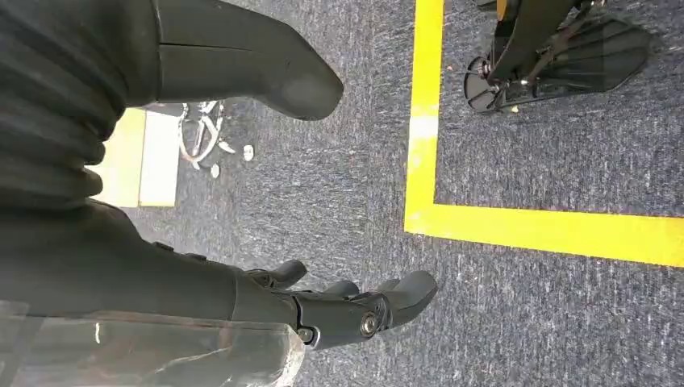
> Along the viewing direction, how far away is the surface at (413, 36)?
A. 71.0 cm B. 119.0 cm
A
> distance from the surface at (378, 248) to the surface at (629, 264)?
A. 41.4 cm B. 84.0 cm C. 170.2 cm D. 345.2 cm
A
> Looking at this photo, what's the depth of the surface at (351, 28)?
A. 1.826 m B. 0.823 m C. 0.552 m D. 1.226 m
B
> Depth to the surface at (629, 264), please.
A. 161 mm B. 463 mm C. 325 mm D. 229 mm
B
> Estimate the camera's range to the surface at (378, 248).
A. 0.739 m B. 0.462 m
A
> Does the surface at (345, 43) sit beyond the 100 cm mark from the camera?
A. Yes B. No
B
